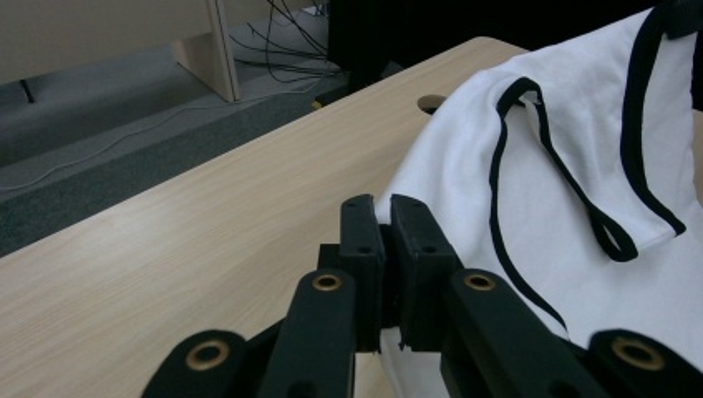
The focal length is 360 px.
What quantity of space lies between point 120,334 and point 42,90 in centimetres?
199.5

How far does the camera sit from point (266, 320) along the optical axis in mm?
232

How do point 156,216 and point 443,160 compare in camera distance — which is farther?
point 156,216

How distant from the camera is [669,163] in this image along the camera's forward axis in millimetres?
266

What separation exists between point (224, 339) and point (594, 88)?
0.293 m

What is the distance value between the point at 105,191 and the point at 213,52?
679 millimetres

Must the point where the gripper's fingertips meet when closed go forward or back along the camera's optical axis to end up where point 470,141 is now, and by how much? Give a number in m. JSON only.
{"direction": "forward", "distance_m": 0.098}

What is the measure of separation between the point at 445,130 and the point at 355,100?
23.1 cm

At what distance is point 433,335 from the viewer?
0.083 meters

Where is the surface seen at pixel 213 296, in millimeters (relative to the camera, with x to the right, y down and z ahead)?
(-92, 66, 242)

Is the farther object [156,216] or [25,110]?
[25,110]

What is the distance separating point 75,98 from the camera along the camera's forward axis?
5.259 ft

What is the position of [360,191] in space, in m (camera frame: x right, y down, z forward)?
(0.010, -0.006, 0.318)

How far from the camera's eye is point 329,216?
0.971ft

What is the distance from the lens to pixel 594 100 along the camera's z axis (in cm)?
25.8

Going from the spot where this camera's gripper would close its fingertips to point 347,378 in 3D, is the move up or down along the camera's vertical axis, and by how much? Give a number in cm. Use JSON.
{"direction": "down", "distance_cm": 1.9}

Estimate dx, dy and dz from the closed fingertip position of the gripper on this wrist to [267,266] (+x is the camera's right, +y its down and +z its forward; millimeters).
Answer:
(-70, 42, 148)

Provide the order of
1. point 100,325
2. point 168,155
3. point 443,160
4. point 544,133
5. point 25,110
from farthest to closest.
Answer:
1. point 25,110
2. point 168,155
3. point 544,133
4. point 100,325
5. point 443,160

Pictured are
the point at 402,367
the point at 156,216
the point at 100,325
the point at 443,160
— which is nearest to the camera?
the point at 402,367

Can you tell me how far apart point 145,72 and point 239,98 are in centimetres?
57.5

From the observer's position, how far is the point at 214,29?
4.355ft

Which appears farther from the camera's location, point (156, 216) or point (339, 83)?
point (339, 83)

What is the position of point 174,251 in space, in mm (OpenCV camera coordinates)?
(-130, 39, 267)

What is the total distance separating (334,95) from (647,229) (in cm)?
151.7

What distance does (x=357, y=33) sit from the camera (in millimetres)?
1195

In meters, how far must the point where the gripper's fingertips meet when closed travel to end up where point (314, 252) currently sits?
0.166

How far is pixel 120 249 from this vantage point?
26.6 centimetres
